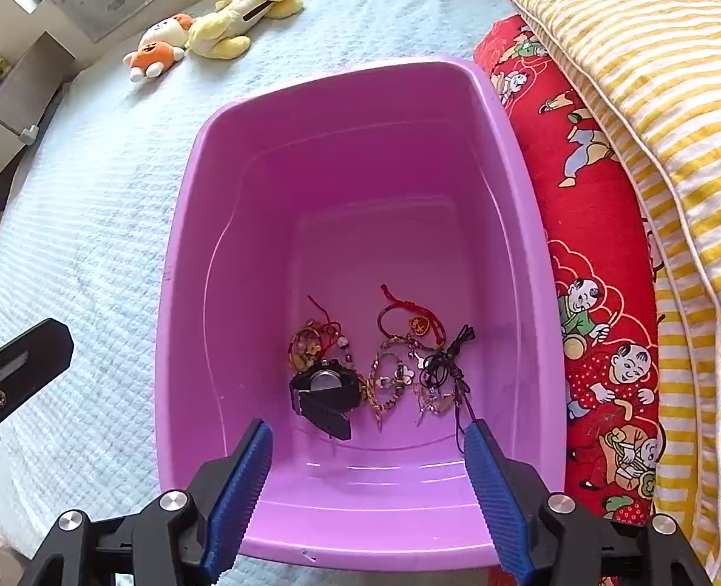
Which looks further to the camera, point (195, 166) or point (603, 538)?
point (195, 166)

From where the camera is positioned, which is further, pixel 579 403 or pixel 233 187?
pixel 233 187

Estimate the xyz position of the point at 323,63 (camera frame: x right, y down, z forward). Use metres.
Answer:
(-0.062, -0.390, 0.542)

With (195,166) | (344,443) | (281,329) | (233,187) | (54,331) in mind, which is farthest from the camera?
(281,329)

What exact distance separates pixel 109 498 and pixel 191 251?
42.7 centimetres

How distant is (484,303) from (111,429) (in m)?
0.52

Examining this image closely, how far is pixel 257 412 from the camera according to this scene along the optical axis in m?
0.32

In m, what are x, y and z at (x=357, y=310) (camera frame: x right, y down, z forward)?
(-0.003, 0.018, 0.401)

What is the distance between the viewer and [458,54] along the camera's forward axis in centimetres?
49.1

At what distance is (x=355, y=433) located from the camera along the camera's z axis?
361 millimetres

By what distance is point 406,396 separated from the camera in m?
0.36

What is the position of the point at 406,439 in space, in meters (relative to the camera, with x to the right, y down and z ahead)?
(0.046, 0.145, 0.349)

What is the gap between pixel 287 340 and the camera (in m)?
0.41

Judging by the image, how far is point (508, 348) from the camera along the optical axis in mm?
255

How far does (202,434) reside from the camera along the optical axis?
244 millimetres

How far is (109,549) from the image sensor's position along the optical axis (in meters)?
0.06

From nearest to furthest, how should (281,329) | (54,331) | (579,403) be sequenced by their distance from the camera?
1. (54,331)
2. (579,403)
3. (281,329)

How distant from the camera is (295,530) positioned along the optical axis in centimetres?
19.4

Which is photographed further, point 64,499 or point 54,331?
point 64,499

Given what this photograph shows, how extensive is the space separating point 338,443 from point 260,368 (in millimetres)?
112

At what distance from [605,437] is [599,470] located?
1.8cm

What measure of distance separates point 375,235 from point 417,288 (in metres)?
0.08

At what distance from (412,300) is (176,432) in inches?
10.38
